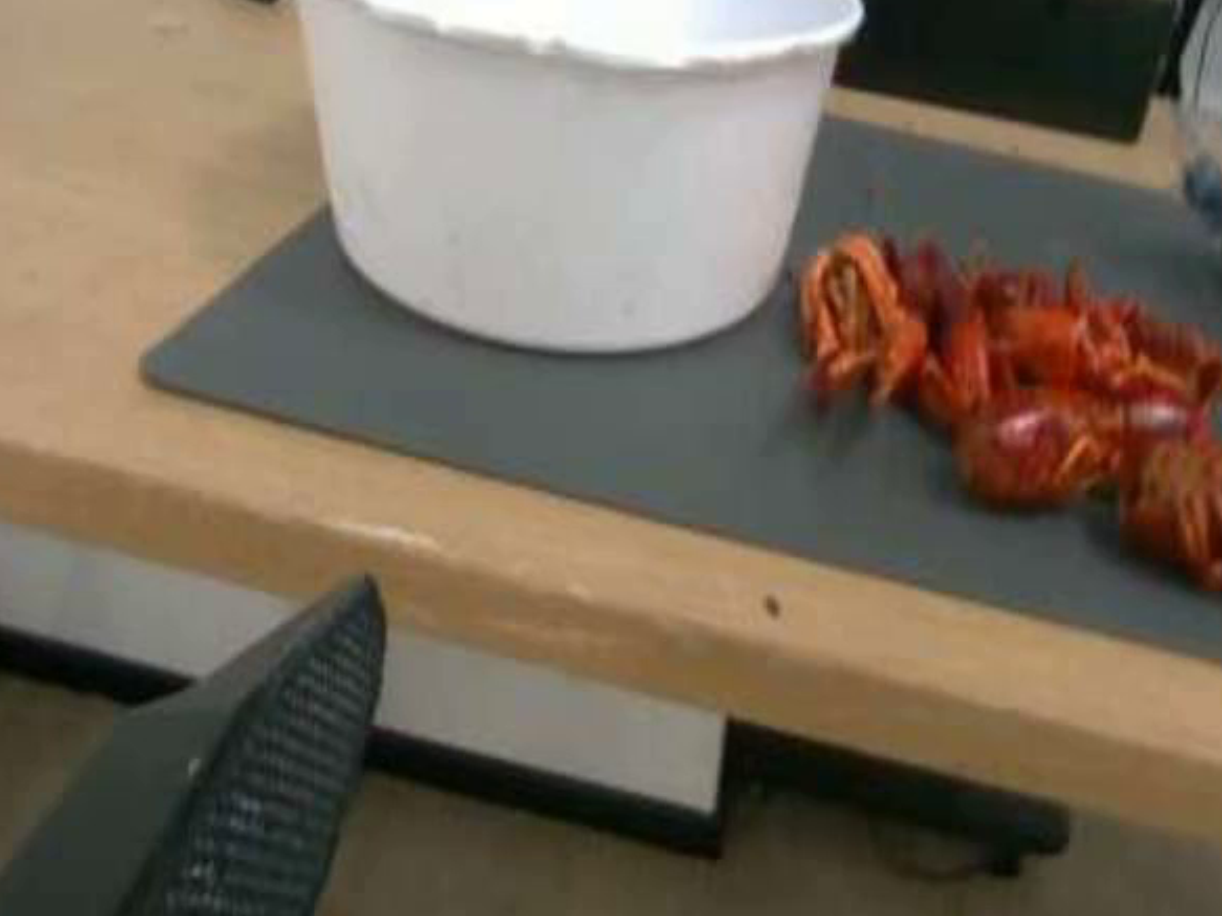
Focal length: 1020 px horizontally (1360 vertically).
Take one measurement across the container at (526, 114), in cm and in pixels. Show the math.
Actual size ≈ 18.1 cm
Edges: (311, 72), (803, 170)
Size in pixels = √((803 - 311)² + (170 - 72)²) = 502 px
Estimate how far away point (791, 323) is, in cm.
42.0
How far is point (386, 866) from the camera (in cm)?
127.0
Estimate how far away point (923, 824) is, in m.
1.406
